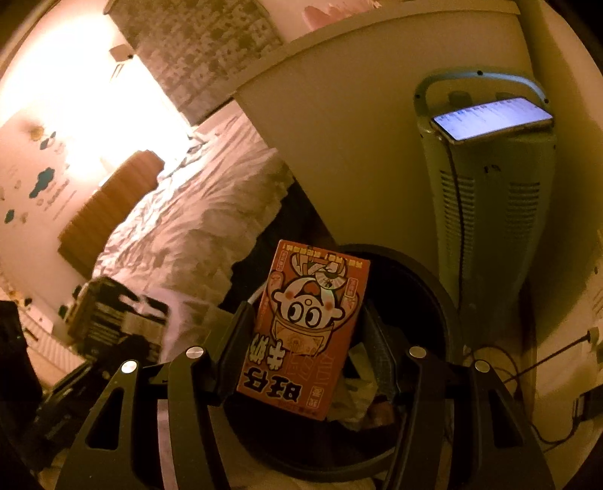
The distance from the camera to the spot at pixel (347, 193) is 522 mm.
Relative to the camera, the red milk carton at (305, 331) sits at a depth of 109 mm.
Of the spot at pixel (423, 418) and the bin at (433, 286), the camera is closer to the spot at pixel (423, 418).
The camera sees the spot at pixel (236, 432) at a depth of 184 mm.
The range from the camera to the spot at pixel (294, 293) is 115 mm.
